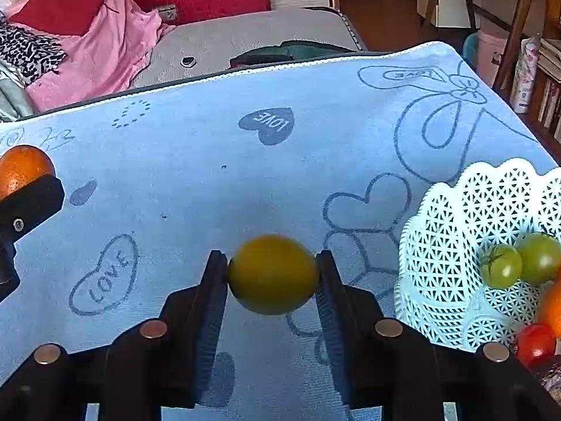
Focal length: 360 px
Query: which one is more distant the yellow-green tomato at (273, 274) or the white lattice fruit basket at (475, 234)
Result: The white lattice fruit basket.
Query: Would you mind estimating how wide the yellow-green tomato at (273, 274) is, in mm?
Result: Roughly 28 millimetres.
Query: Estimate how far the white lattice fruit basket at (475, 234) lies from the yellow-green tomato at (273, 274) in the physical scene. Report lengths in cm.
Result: Roughly 17.2 centimetres.
